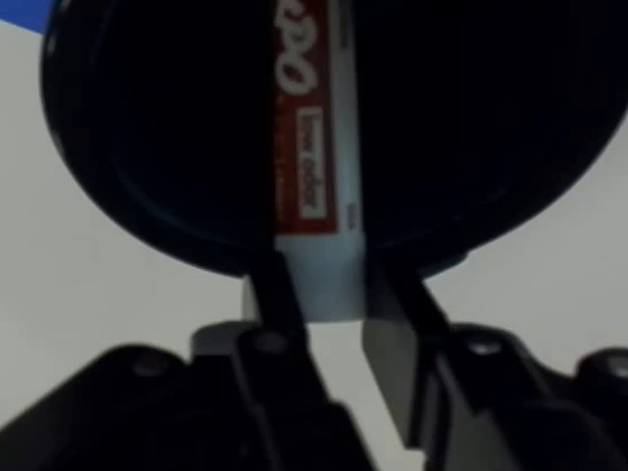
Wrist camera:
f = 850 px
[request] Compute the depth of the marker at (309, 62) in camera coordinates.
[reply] 17.0 cm
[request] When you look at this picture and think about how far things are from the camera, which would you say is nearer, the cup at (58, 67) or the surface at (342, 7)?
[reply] the cup at (58, 67)
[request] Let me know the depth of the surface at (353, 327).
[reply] 36.5 cm
